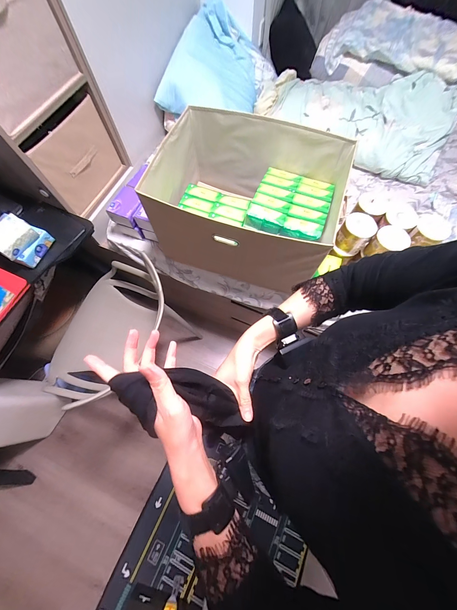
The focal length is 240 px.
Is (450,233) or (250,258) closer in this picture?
(250,258)

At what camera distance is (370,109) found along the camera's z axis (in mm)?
1167

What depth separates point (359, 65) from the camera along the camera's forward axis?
1300 millimetres

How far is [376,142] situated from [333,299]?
114.9 centimetres

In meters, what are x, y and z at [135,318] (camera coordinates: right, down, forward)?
(-0.431, 0.062, 1.111)

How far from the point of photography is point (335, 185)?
0.91 m

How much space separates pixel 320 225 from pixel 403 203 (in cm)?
63.1

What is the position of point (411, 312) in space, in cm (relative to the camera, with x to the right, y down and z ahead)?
(17.6, 0.7, 23.1)

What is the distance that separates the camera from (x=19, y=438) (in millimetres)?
1170

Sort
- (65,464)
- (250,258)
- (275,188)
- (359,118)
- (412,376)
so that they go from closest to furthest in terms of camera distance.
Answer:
1. (412,376)
2. (250,258)
3. (275,188)
4. (359,118)
5. (65,464)

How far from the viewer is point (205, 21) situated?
1.24 meters

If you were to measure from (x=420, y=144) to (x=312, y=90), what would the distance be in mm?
620

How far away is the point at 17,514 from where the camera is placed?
1.27m

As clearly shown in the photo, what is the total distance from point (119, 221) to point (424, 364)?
3.464ft

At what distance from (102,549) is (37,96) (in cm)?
195.1

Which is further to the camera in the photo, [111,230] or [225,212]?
[111,230]

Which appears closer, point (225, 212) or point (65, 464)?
point (225, 212)

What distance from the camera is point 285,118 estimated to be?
137.5 centimetres

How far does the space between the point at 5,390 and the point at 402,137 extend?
7.107ft

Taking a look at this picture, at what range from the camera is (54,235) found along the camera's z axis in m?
0.93

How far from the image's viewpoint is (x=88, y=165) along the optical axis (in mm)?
1010

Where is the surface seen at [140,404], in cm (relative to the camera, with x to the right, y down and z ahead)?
(-9.6, 11.0, 26.3)

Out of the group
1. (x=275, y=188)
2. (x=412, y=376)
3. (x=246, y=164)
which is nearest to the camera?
(x=412, y=376)
